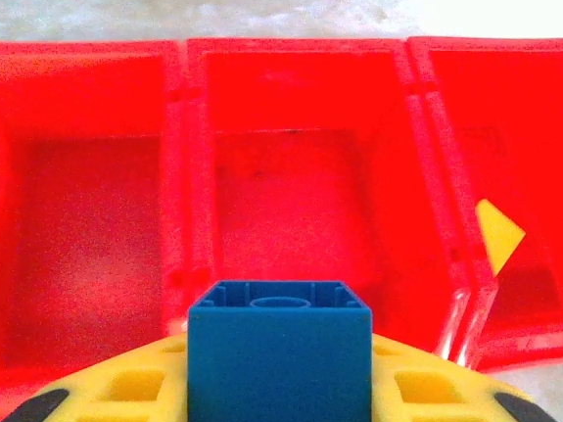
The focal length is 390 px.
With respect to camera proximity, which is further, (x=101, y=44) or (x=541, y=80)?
(x=541, y=80)

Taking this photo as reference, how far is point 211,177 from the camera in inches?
6.84

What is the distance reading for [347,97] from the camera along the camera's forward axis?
0.24 m

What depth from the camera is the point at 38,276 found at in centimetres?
22.2

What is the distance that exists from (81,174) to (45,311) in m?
0.09

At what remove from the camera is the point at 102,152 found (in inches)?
9.90

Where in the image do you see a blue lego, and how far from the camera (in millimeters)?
(279, 360), 62 millimeters

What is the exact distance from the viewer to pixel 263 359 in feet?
0.20

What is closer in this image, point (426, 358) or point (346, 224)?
point (426, 358)

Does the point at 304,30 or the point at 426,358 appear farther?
the point at 304,30

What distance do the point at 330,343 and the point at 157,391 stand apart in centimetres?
3.3

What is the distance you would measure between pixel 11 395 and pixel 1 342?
0.05 metres

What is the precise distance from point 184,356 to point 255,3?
30.9 centimetres

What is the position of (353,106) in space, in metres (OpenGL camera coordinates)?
(0.047, 0.067, -0.249)

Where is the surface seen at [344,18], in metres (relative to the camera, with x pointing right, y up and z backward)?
(0.052, 0.160, -0.318)

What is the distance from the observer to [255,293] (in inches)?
3.52

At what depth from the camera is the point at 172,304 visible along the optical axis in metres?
0.15

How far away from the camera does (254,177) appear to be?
258 millimetres
